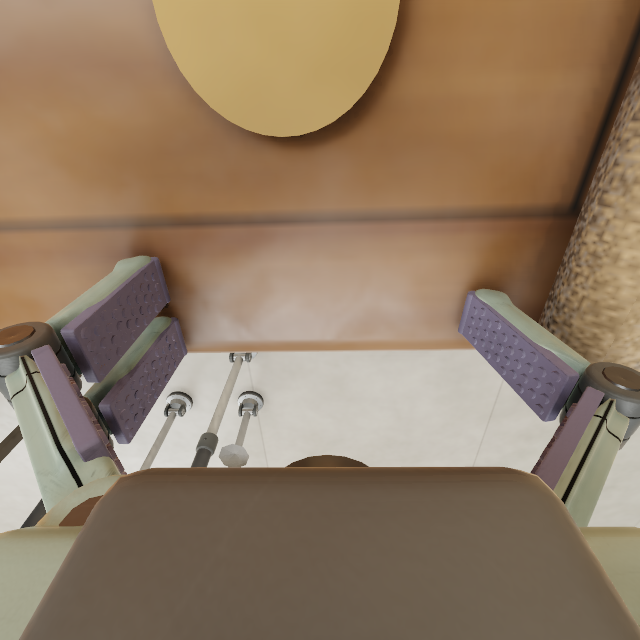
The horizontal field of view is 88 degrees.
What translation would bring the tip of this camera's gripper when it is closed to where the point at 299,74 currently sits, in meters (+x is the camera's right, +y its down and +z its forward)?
(-0.007, -0.059, -0.046)

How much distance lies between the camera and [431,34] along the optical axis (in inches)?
3.41

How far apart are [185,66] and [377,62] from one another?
0.050m

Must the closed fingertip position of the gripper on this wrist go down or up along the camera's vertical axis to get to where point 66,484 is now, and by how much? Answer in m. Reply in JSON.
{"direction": "down", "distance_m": 0.031}

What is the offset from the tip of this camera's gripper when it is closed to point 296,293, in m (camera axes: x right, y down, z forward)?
(-0.011, -0.005, -0.004)

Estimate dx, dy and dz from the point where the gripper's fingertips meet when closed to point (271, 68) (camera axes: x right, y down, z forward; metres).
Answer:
(-0.014, -0.061, -0.046)

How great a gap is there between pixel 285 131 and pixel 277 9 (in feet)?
0.085

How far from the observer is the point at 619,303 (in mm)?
93

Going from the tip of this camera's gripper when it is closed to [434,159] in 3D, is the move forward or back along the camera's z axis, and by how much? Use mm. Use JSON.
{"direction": "back", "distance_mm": 30}

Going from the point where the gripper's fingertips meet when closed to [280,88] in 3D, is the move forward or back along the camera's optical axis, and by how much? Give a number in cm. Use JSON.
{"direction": "back", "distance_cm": 4.4}

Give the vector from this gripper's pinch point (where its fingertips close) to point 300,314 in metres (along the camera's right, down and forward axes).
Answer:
(-0.009, 0.003, 0.001)

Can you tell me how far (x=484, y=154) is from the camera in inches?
3.99

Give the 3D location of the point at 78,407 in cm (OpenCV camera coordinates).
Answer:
(-4.4, 1.6, 6.0)

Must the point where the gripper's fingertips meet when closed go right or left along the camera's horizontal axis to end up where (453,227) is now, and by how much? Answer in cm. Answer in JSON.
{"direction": "right", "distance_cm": 4.4}

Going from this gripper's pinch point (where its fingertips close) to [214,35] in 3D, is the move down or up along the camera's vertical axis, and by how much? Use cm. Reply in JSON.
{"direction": "up", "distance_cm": 6.6}

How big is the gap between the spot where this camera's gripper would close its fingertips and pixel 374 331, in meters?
0.024

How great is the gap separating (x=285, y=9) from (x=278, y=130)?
26 millimetres

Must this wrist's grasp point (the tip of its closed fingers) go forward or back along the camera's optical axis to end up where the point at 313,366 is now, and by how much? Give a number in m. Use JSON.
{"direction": "forward", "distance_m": 1.025}

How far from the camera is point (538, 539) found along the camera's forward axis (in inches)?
0.73

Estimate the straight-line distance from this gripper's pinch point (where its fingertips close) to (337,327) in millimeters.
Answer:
11
